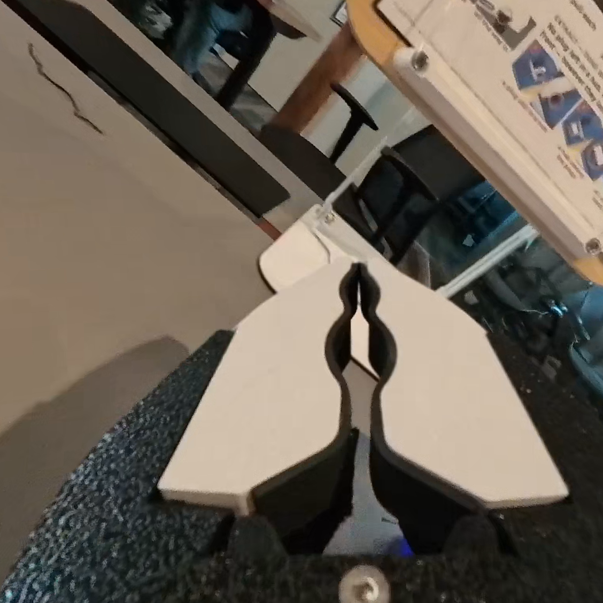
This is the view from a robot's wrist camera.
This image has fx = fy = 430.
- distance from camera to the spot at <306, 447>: 7.2 cm
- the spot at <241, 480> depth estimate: 6.8 cm
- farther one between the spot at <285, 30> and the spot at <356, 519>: the spot at <285, 30>
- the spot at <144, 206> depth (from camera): 27.0 cm
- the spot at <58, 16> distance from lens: 37.5 cm
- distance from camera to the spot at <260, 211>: 37.0 cm
